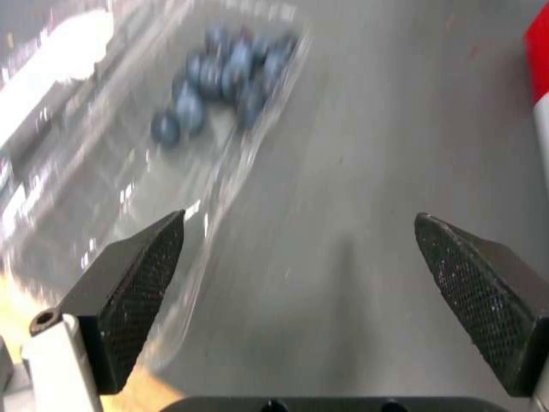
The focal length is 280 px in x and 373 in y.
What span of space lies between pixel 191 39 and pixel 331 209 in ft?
0.531

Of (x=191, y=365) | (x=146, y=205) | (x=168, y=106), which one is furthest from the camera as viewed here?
(x=168, y=106)

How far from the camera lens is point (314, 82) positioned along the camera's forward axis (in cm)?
21.9

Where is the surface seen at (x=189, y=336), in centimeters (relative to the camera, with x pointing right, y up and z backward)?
(-4.6, -5.0, -14.7)

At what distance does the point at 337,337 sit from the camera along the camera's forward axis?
0.149m

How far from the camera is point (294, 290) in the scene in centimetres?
15.7

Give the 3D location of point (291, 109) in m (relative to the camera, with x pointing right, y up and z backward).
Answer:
(0.011, 0.057, -0.207)

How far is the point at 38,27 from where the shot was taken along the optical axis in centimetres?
23.1

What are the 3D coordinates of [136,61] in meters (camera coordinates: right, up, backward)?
(-0.113, 0.090, -0.221)

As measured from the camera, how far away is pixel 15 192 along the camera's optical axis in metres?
0.174

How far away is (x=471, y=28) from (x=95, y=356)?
328 mm

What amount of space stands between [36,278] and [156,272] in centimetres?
11.4

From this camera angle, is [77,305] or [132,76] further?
[132,76]

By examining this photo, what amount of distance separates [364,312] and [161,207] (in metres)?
0.131

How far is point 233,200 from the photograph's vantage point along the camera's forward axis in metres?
0.177

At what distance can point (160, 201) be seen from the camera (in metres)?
0.175

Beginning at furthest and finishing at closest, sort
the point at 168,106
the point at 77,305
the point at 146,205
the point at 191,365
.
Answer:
the point at 168,106, the point at 146,205, the point at 191,365, the point at 77,305

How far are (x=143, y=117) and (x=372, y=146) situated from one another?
6.54 inches

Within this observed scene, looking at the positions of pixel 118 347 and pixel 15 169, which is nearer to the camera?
pixel 118 347

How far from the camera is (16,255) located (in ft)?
0.521

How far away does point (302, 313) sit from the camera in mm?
153

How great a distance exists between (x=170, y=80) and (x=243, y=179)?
92 mm
